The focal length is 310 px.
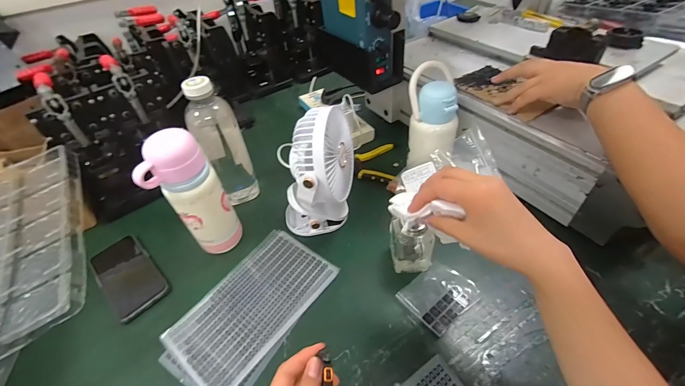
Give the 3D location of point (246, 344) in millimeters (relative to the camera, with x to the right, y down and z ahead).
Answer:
(-128, 202, 414)

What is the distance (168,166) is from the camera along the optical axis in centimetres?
39.4

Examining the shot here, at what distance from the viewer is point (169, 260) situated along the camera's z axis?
52.4 cm

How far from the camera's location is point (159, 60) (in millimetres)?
729

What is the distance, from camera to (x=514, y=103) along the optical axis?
492 millimetres

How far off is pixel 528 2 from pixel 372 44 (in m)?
0.530

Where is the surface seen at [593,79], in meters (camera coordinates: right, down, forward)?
(0.314, -0.142, 0.390)

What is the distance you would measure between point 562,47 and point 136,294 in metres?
0.897

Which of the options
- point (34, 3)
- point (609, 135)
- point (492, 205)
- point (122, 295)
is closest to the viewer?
point (492, 205)

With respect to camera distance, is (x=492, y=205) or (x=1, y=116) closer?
(x=492, y=205)

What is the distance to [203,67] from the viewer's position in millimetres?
734

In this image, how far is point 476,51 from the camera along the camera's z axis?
678mm

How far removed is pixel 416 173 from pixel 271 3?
2.359 feet

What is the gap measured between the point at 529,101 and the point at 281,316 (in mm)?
487

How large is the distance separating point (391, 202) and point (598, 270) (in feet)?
1.149

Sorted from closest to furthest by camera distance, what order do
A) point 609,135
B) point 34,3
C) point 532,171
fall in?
point 609,135 → point 532,171 → point 34,3

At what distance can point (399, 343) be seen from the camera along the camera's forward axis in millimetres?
401

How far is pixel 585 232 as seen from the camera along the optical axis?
465 mm

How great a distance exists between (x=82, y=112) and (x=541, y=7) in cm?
104.4

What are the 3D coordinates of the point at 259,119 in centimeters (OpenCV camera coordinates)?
(-21.8, -19.3, 81.7)

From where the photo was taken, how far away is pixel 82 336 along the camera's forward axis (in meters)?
0.438

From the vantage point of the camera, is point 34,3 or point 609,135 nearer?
point 609,135
